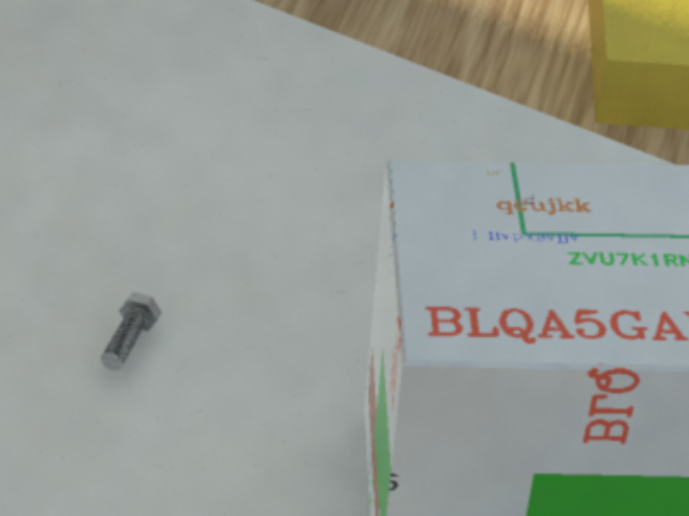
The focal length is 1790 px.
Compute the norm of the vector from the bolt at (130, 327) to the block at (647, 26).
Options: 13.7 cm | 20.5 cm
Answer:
20.5 cm
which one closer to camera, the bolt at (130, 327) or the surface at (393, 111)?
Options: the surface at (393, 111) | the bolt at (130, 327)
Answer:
the bolt at (130, 327)
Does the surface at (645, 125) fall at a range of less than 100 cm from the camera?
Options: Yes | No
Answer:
Yes
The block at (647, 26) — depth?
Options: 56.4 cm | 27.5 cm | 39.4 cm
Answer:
56.4 cm
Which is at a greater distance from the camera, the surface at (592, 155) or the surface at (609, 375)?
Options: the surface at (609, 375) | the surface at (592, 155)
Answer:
the surface at (592, 155)
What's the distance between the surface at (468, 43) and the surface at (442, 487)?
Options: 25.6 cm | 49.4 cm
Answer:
25.6 cm
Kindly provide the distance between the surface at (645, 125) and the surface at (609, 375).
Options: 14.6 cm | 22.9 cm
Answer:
22.9 cm
